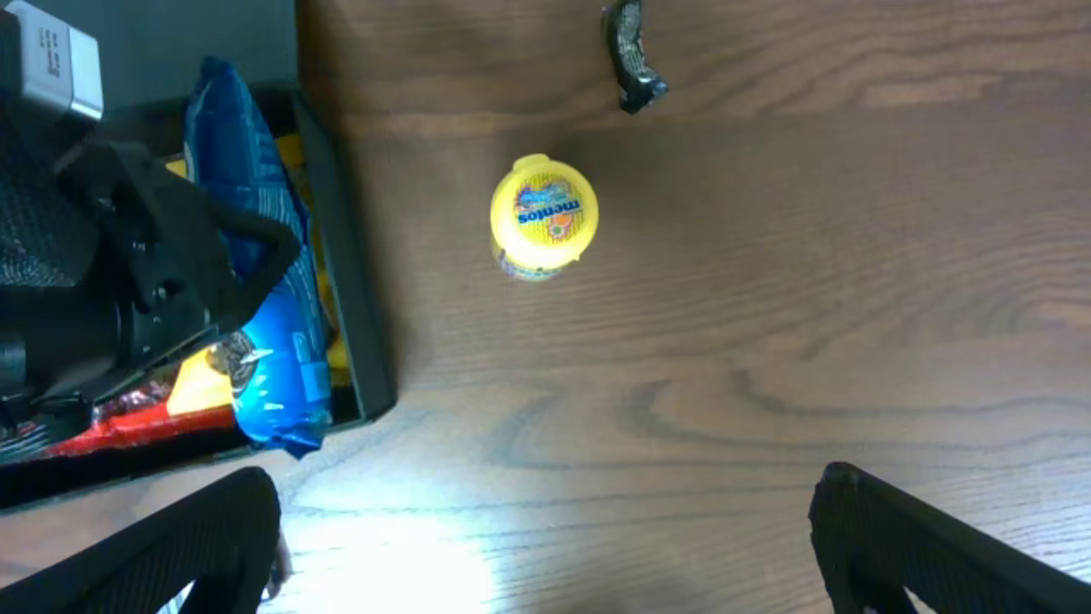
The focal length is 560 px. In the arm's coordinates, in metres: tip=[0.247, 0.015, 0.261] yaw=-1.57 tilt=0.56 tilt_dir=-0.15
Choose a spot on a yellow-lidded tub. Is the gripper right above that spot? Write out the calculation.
Yellow-lidded tub: pixel (542, 198)
Going straight down, the gripper lands at: (501, 408)
Offset right in the image ≈ 0.017 m
Offset up in the image ≈ 0.112 m
Image right, in the arm's axes = (cos(yaw), sin(yaw)) = (cos(-1.57), sin(-1.57)) = (0.001, -1.000)
Image up, in the arm's axes = (-sin(yaw), cos(yaw)) = (1.000, 0.001)
Move = offset right * image right + offset up * image up = 0.017 * (0.001, -1.000) + 0.112 * (1.000, 0.001) = (0.112, -0.017) m
New position = tip + move = (0.247, 0.015) + (0.112, -0.017) = (0.359, -0.002) m
Length of the move = sqrt(0.112^2 + (-0.017)^2) = 0.113 m
Lined up (within 0.02 m)? 0.113 >= 0.02, so no
